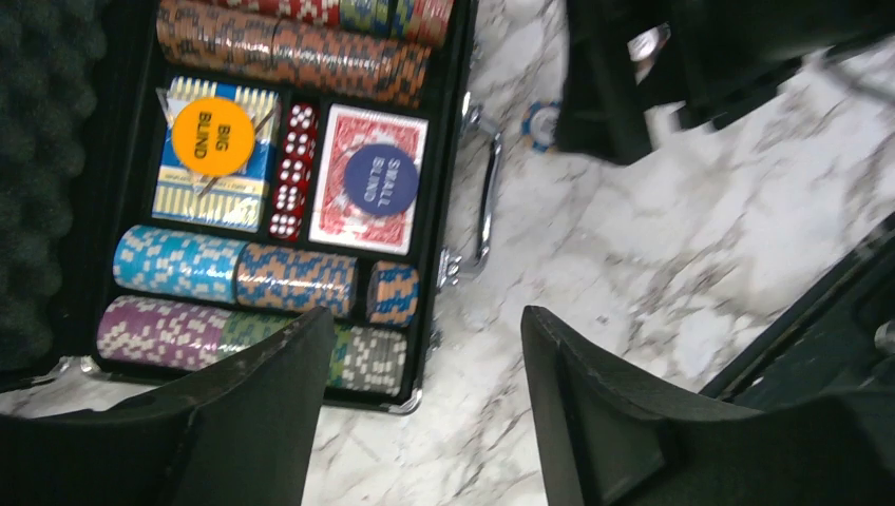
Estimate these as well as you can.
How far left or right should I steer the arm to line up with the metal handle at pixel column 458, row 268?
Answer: right: 13 millimetres
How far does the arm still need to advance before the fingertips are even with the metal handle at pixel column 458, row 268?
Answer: 126 millimetres
